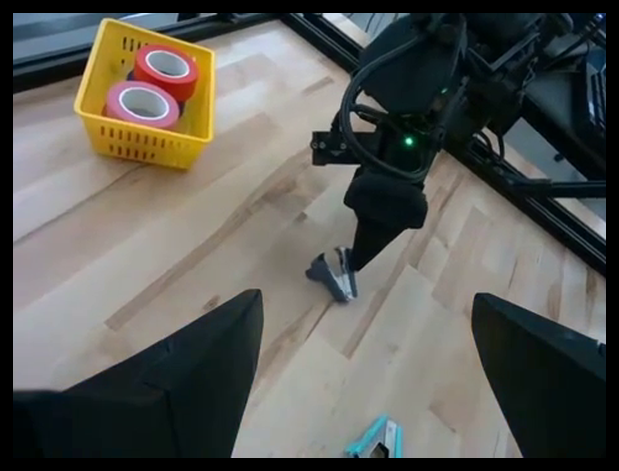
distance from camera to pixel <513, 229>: 24.0 inches.
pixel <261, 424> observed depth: 12.1 inches.
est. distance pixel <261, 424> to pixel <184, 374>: 10.7 inches.
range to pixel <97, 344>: 11.7 inches.
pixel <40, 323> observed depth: 11.5 inches.
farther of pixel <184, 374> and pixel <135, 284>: Pixel <135, 284>.
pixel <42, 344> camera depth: 11.2 inches.
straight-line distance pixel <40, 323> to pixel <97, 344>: 1.6 inches.
